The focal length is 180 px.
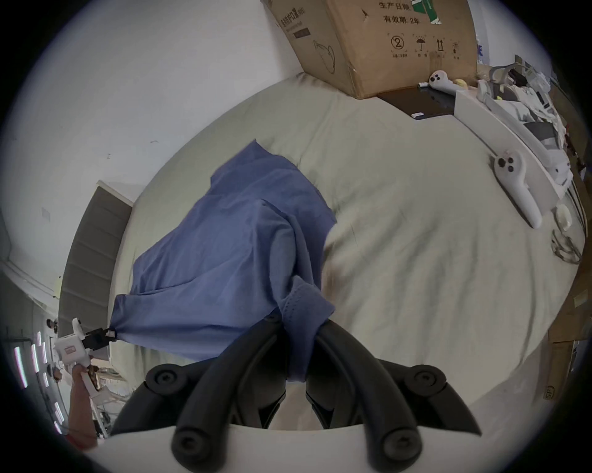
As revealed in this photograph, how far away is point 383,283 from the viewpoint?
171mm

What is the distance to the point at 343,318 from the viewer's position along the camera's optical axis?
0.567ft

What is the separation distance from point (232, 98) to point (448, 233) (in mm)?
1046

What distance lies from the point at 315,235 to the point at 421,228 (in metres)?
0.14

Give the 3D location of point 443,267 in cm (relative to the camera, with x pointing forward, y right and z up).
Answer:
(14.8, 16.4, -3.4)

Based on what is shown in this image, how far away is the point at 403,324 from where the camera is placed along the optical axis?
0.14 metres

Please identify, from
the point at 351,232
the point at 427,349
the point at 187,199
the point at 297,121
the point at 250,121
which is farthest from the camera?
the point at 250,121

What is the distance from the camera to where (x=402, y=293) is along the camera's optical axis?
159 mm

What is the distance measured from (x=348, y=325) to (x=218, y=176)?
408 mm

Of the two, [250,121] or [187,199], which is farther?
[250,121]

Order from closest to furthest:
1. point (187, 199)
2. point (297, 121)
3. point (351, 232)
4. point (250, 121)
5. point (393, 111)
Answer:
point (351, 232), point (393, 111), point (297, 121), point (187, 199), point (250, 121)

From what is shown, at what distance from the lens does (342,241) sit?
0.21 metres

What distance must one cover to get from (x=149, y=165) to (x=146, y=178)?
123 mm

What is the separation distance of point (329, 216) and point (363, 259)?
0.07m

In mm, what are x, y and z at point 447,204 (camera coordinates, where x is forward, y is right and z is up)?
(170, 197, 42)

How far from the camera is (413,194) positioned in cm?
19.5

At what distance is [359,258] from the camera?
0.634ft

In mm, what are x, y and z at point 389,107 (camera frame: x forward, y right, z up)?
(284, 208, 289)

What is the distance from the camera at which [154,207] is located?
0.57m

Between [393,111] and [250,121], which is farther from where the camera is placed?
[250,121]

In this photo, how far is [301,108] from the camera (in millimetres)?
404

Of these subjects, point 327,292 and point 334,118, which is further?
point 334,118

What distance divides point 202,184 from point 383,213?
438mm
